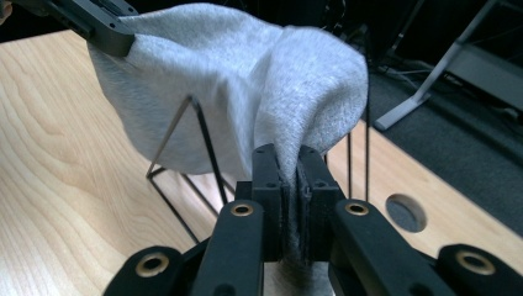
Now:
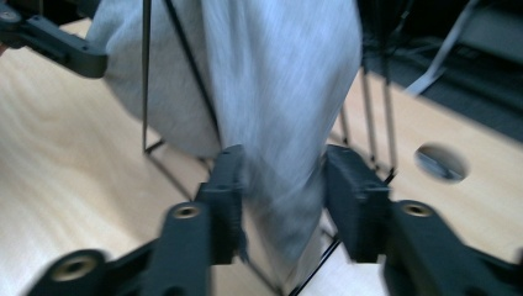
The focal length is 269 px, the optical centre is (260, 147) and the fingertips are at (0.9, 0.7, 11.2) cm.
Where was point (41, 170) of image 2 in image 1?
[47, 186]
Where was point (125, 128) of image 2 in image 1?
[128, 150]
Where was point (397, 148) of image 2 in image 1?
[371, 192]
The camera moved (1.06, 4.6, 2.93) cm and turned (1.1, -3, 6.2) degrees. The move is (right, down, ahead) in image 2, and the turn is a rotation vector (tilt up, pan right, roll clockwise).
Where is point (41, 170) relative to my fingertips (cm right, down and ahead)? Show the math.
In image 1: (47, 186)
Lens distortion: small
With the camera's turn undone = (47, 186) rotated by (-1.1, 3, -6.2) degrees = (74, 211)
Parallax in y = 211 − 170 = 41 px
Pixels from centre = 211 − 147 = 64 px
Depth = (focal length × move down − pixels from centre × move ahead) / parallax = (269 × 4.6 − 64 × 2.93) / 41 = (1237.4 − 187.52) / 41 = 1049.88 / 41 = 25.6 cm
Right of the camera ≈ -21.1 cm
Down from the camera ≈ 2.2 cm
From the fingertips = (right, down, depth) − fingertips = (-21.1, 2.2, 25.6) − (0.9, 0.7, 11.2) = (-22.0, 1.5, 14.4) cm
Is that point where the fingertips would close? no
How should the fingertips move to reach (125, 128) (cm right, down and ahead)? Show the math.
In image 1: (128, 150)
Lens distortion: small
With the camera's turn undone = (128, 150) rotated by (-1.1, 3, -6.2) degrees = (146, 168)
Parallax in y = 168 − 128 = 40 px
Pixels from centre = 168 − 147 = 21 px
Depth = (focal length × move down − pixels from centre × move ahead) / parallax = (269 × 4.6 − 21 × 2.93) / 40 = (1237.4 − 61.53) / 40 = 1175.87 / 40 = 29.4 cm
Right of the camera ≈ -14.9 cm
Down from the camera ≈ -2.1 cm
From the fingertips = (right, down, depth) − fingertips = (-14.9, -2.1, 29.4) − (0.9, 0.7, 11.2) = (-15.8, -2.8, 18.2) cm
Is that point where the fingertips would close? no
